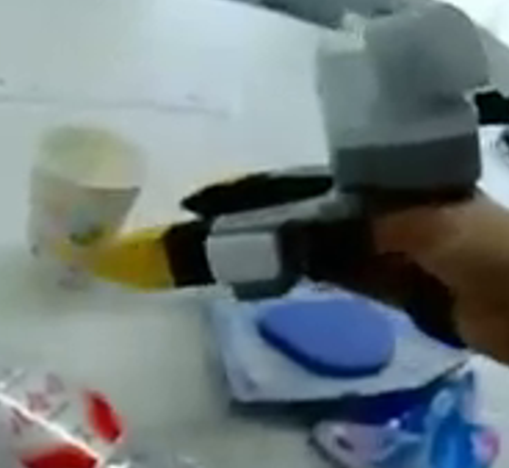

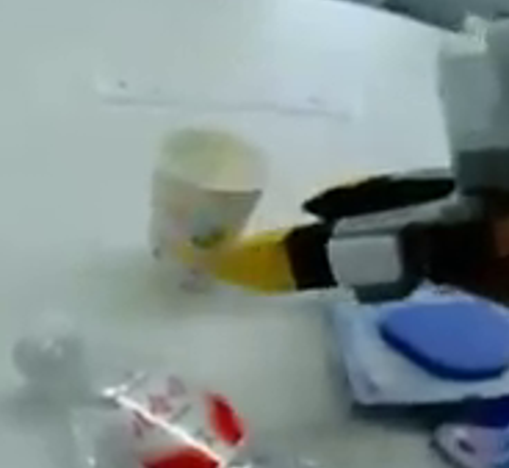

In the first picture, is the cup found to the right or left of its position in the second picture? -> Left
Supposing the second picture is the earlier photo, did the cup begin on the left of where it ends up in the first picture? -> No
